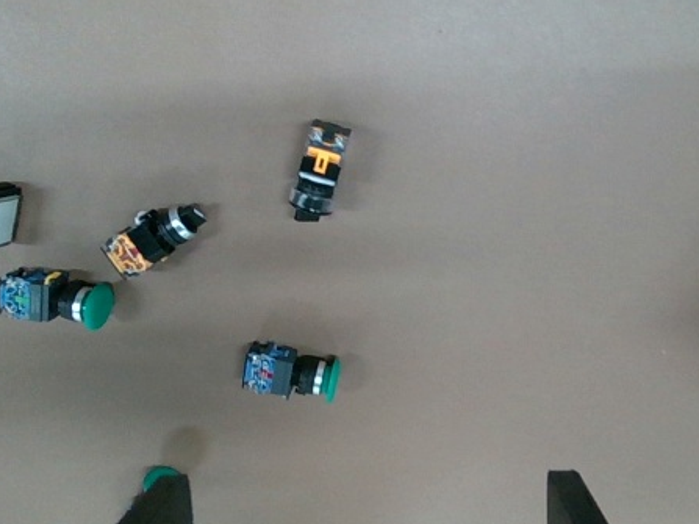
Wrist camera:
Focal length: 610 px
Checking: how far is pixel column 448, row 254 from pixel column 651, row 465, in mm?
294 mm.
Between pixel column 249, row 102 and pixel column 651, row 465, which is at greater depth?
Pixel column 651, row 465.
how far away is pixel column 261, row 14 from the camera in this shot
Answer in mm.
449 mm.
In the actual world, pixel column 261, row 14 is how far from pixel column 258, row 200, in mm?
140 mm.
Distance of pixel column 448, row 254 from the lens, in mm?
498 mm.
